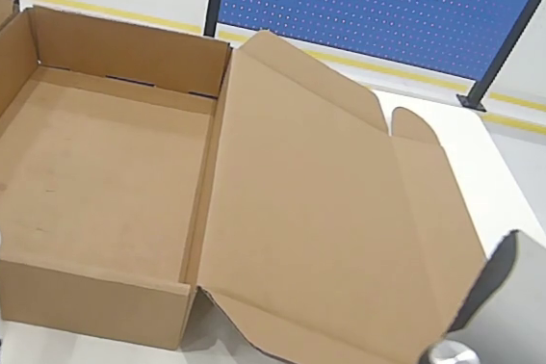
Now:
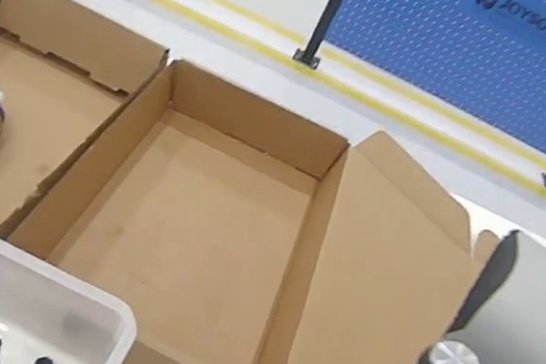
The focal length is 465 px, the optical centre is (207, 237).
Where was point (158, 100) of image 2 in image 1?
[23, 57]
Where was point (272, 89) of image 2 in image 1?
hidden
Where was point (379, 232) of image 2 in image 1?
[283, 119]
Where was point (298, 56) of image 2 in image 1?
hidden
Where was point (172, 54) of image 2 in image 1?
hidden
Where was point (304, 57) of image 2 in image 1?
hidden
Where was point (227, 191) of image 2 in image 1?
[118, 127]
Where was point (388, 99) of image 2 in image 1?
hidden
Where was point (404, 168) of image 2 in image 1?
[296, 60]
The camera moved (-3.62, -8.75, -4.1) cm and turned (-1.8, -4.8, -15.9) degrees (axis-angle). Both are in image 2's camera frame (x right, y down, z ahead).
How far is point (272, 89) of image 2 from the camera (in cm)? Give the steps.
Match in image 1: hidden, so can't triangulate
Depth by eye ~ 214.4 cm
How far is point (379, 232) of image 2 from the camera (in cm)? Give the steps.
Match in image 1: (283, 119)
Lens distortion: small
With the camera's turn undone = (283, 119) rotated by (1.8, 4.8, 15.9) degrees = (356, 133)
Parallax in y = 133 - 232 = -99 px
Pixels from centre = 133 - 237 = -104 px
Depth = (focal length * move down - pixels from centre * move ahead) / parallax = (465 * (-8.75) - (-104) * (-4.1)) / (-99) = (-4068.75 - 426.4) / (-99) = -4495.15 / (-99) = 45.4 cm
